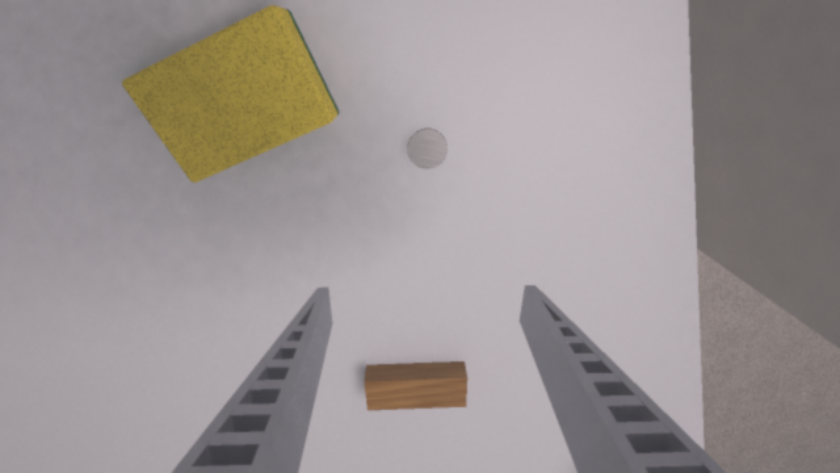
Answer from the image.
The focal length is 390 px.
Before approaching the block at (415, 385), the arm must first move 2 mm left and 150 mm down.
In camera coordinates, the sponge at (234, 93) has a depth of 195 mm.
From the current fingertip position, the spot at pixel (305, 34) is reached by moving 60 mm left, 92 mm up and 118 mm forward.
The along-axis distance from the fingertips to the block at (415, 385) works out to 101 mm.
